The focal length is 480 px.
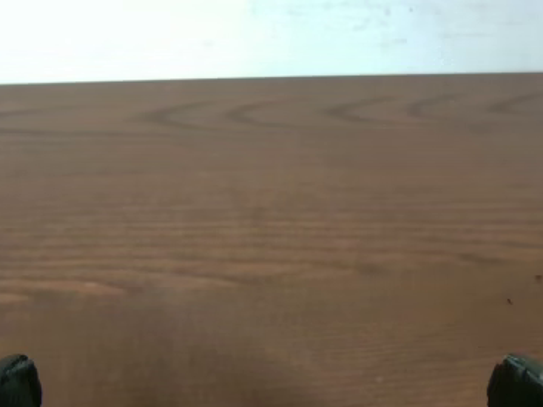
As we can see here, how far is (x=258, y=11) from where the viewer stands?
562 millimetres

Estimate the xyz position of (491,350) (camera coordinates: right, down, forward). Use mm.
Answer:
(135, 90, 293)

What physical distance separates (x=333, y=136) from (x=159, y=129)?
18.0cm

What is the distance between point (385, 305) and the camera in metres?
0.318

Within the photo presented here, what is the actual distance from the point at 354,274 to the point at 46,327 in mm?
204

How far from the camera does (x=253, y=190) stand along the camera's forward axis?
41.5cm

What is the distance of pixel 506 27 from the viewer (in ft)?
2.037

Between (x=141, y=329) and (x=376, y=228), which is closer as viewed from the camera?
(x=141, y=329)

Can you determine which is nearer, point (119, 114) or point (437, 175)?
point (437, 175)

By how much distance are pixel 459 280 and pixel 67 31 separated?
1.598 ft

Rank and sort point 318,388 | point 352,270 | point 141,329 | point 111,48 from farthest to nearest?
point 111,48, point 352,270, point 141,329, point 318,388

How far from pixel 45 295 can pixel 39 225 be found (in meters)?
0.077

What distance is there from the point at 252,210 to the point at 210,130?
0.460 ft

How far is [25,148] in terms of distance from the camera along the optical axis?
456mm

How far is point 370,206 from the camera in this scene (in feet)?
1.328

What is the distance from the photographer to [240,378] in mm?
270

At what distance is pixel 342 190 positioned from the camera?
0.421 meters

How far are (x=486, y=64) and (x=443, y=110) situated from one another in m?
0.151

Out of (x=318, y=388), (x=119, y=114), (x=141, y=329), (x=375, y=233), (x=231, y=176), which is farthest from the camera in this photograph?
(x=119, y=114)

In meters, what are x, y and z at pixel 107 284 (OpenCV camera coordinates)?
(-0.111, 0.055, 0.322)

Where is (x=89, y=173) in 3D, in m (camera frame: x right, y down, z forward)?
(-0.162, -0.026, 0.426)

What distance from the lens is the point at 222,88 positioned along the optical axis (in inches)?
22.94

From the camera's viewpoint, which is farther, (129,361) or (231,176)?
(231,176)
